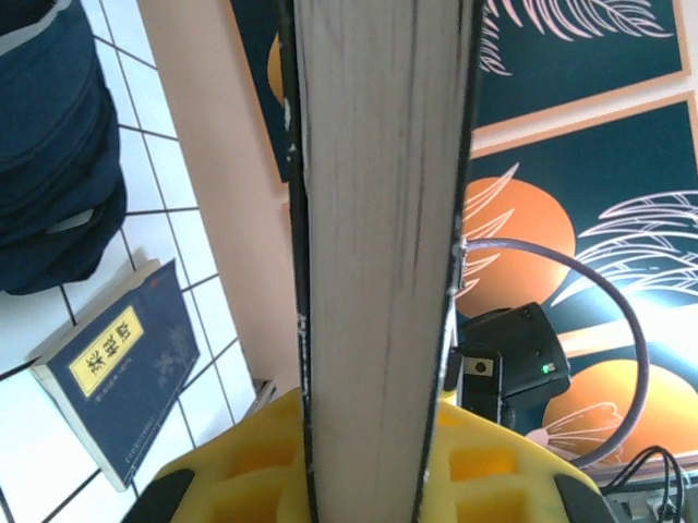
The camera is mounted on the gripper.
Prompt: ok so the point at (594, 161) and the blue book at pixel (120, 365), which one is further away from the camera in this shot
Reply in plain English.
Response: Comparing the point at (594, 161) with the blue book at pixel (120, 365), the object at greater depth is the point at (594, 161).

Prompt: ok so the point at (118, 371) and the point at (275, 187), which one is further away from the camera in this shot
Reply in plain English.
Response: Comparing the point at (118, 371) with the point at (275, 187), the object at greater depth is the point at (275, 187).

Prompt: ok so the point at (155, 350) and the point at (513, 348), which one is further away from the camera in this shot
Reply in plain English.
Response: Comparing the point at (155, 350) with the point at (513, 348), the object at greater depth is the point at (155, 350).

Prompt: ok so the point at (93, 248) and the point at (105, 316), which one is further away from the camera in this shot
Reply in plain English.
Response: Comparing the point at (93, 248) with the point at (105, 316), the object at greater depth is the point at (105, 316).

